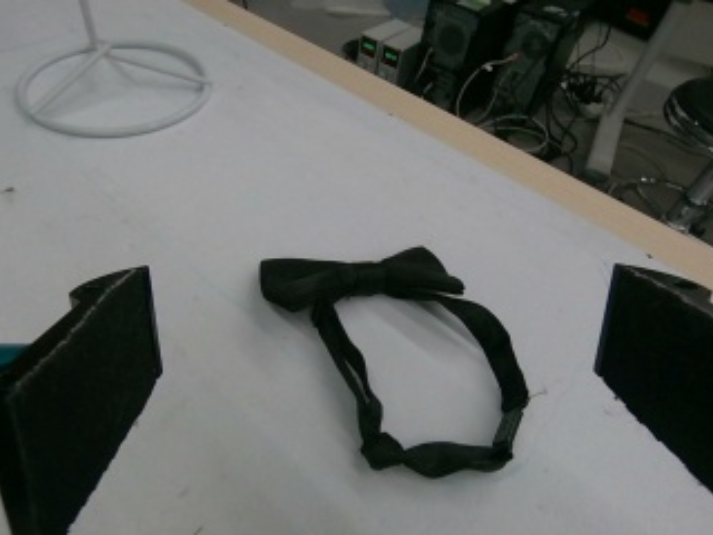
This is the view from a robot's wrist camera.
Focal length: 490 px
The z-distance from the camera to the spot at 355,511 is 18.2 centimetres.
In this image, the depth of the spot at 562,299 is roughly 26.9 centimetres.
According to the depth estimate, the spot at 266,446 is 19.3 centimetres from the camera.
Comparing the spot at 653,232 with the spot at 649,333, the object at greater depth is the spot at 653,232.
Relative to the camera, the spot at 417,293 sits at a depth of 24.8 centimetres.
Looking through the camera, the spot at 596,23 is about 228.8 centimetres away.
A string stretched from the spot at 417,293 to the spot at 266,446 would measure 10.5 centimetres.
